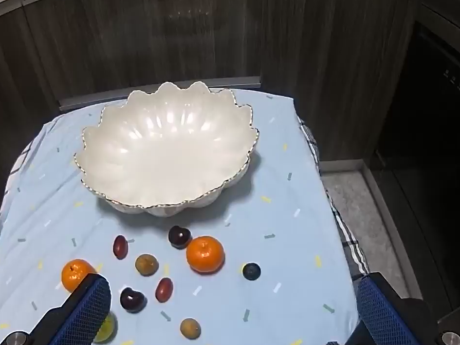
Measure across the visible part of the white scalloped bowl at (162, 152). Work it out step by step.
Actual size ≈ 27.3 cm
Edge pixels: (82, 172), (252, 125)
Size in the image = √((252 − 82)² + (172 − 125)²) = 176 px
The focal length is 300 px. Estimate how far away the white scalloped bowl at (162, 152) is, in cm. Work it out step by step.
Distance from the camera = focal length × actual size ÷ size in the image = 300 × 27.3 ÷ 176 = 46.5 cm
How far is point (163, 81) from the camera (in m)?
0.747
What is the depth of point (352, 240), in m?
0.392
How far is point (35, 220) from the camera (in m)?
0.414
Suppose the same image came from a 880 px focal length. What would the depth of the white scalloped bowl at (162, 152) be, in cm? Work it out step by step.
Distance from the camera = focal length × actual size ÷ size in the image = 880 × 27.3 ÷ 176 = 136.5 cm
